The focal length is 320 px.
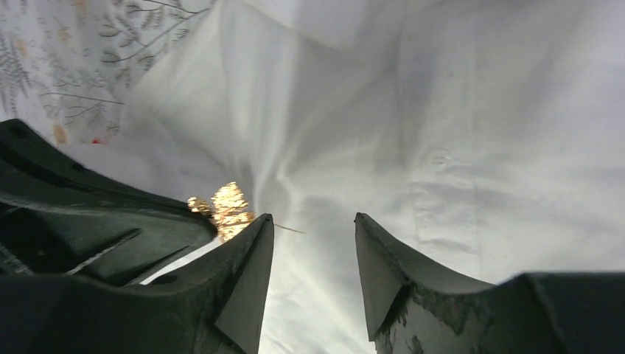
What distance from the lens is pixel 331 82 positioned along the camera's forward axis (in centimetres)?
15.7

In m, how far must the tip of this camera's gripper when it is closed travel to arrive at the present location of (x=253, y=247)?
0.05

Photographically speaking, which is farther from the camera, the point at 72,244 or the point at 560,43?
the point at 72,244

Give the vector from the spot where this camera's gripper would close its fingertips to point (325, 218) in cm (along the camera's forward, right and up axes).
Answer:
(4.0, 0.7, -0.4)

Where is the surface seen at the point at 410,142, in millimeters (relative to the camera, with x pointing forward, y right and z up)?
(148, 44, 18)

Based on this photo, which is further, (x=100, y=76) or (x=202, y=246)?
(x=100, y=76)

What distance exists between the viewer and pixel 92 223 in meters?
0.16

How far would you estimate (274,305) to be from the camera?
244mm

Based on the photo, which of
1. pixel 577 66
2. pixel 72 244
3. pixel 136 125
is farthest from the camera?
pixel 136 125

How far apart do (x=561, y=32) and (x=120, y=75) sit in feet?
0.88

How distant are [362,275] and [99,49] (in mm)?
254

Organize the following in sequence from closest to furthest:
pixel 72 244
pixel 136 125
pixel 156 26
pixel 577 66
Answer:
pixel 577 66
pixel 72 244
pixel 156 26
pixel 136 125

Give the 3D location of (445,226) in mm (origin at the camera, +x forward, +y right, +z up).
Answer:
(156, 64, -22)

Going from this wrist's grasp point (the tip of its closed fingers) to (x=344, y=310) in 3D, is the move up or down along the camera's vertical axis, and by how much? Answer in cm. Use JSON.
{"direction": "down", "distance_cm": 6.4}

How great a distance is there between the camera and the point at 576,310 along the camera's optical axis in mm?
31

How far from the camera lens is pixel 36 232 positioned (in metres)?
0.16

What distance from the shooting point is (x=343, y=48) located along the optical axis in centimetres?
14.8

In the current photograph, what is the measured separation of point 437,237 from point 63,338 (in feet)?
0.51

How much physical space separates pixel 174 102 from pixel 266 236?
14.2 centimetres

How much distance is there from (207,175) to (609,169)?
0.693ft

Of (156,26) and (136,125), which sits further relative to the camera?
(136,125)

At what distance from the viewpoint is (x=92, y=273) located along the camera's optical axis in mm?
166

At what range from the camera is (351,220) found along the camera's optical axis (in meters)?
0.18

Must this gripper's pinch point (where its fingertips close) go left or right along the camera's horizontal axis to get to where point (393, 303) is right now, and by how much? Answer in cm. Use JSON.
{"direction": "right", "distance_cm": 2.0}

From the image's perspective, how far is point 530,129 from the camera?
4.84 inches

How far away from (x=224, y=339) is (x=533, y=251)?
135 mm

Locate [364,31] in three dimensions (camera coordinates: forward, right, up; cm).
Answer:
(13.9, 2.2, 6.6)
